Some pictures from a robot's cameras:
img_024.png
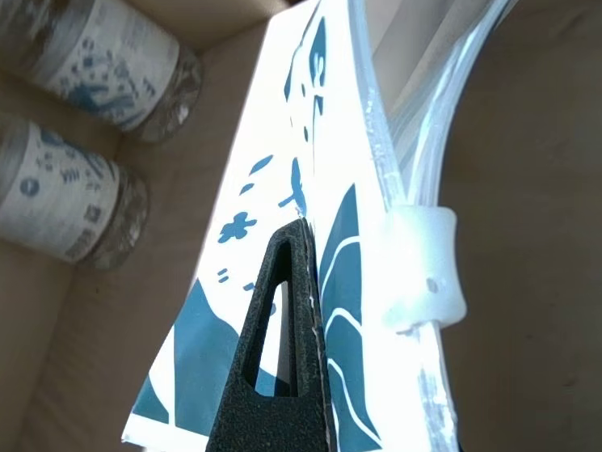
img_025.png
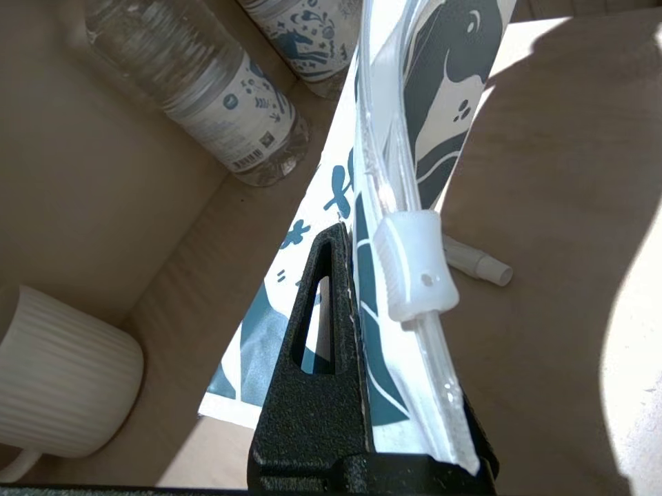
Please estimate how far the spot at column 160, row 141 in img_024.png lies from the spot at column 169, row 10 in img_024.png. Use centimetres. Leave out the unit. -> 8.1
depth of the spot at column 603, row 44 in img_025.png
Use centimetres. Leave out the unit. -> 24.0
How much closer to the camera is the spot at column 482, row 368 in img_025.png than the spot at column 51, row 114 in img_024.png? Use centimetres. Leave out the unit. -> 16.5
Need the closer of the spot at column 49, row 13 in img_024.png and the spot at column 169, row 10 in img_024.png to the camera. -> spot at column 49, row 13 in img_024.png
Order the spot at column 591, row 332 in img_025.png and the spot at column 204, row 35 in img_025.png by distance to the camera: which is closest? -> spot at column 591, row 332 in img_025.png
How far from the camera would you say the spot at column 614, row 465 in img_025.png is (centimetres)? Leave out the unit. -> 15.1
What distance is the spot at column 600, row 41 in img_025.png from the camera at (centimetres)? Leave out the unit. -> 24.1
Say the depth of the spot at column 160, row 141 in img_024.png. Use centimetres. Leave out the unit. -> 35.1
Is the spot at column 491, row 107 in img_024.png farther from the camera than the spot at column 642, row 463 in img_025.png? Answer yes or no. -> yes
